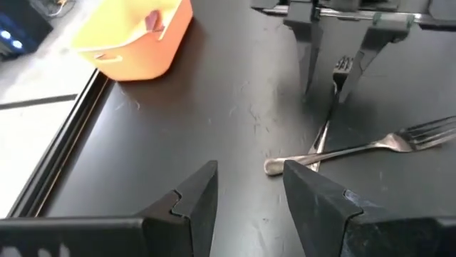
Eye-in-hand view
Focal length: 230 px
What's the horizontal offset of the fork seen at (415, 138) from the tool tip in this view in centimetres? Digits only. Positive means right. 16.3
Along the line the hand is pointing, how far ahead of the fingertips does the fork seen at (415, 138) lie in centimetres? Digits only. 10.2
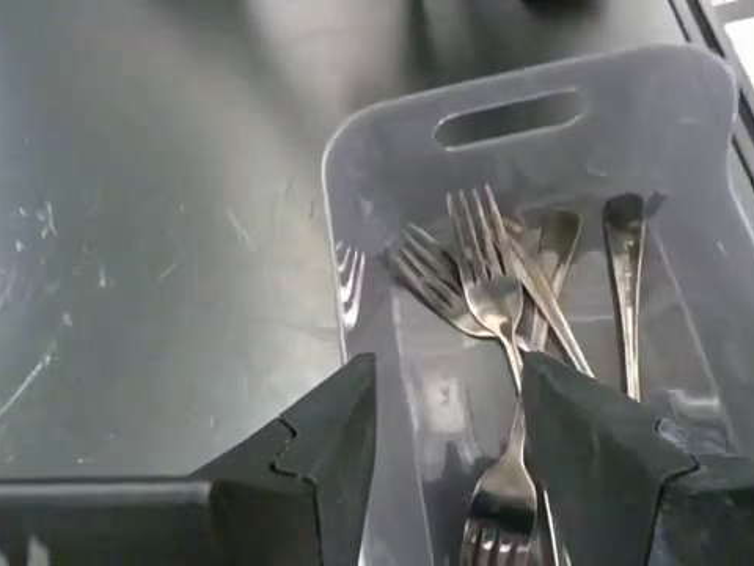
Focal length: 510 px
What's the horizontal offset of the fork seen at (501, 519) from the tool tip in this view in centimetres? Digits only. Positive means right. 2.5
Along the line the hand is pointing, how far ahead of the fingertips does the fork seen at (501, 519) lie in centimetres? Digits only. 4.7
